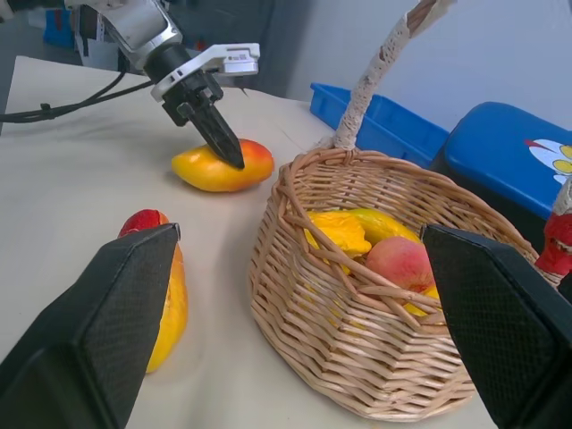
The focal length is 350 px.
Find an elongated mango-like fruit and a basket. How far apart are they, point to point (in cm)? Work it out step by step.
Elongated mango-like fruit: at (199, 167), depth ~ 36.2 cm
Basket: at (388, 362), depth ~ 20.1 cm
Difference in the image plane ~ 19.6 cm
Depth difference = 36.2 - 20.1 = 16.1 cm
Distance = sqrt(difference in the image plane**2 + depth difference**2) = sqrt(19.6**2 + 16.1**2) = 25.4 cm
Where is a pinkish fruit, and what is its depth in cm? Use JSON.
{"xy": [399, 259], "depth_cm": 29.0}
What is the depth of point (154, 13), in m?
0.321
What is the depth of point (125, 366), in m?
0.066
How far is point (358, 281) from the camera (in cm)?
19.4
